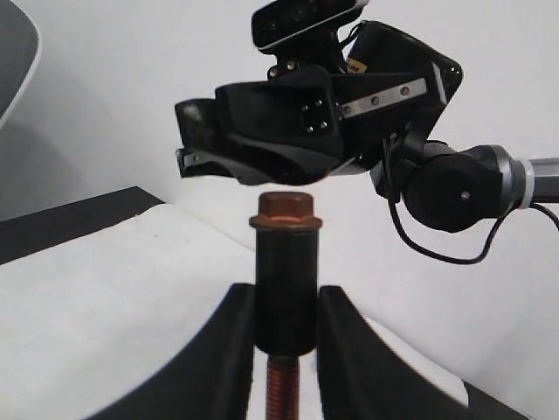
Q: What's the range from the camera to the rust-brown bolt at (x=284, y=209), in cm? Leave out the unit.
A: 11.1
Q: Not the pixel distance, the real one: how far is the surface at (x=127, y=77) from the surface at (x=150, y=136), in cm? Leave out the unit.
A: 10.7
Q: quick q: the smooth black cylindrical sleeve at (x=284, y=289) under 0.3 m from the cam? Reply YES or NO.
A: YES
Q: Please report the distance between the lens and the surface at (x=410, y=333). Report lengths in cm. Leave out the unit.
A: 72.1
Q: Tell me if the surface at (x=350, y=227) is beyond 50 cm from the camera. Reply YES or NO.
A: YES
